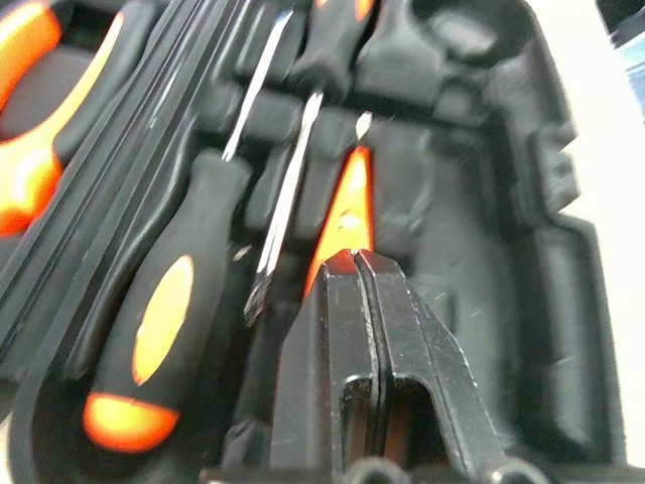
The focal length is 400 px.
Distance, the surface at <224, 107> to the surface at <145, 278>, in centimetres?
6.9

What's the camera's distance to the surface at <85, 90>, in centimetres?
12.8

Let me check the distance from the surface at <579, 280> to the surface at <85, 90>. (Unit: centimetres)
16.8

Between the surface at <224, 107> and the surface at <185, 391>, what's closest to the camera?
surface at <185, 391>

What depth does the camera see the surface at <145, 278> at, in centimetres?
10.3

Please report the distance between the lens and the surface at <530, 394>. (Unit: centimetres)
11.4

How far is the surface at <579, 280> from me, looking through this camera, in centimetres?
12.3

